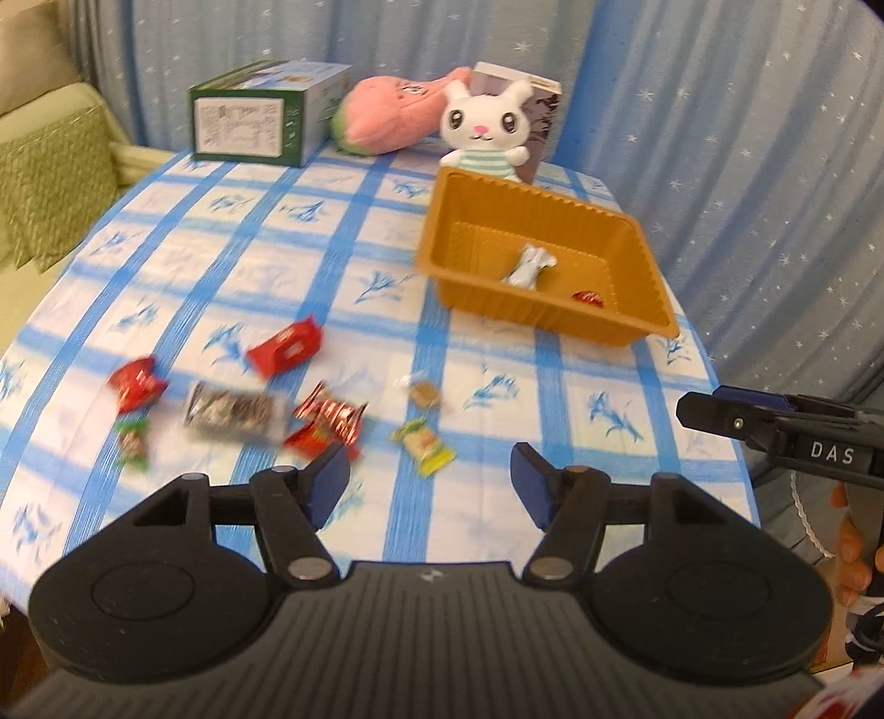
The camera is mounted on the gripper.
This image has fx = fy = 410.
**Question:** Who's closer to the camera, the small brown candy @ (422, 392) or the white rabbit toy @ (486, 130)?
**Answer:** the small brown candy

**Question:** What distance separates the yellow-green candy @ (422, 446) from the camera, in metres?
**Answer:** around 0.300 metres

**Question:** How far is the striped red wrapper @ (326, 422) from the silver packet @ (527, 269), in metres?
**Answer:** around 0.272 metres

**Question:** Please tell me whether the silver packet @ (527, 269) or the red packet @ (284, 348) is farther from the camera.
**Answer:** the silver packet

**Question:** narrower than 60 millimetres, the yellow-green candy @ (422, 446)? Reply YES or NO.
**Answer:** YES

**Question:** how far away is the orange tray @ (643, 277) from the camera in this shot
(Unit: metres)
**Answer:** around 0.437 metres

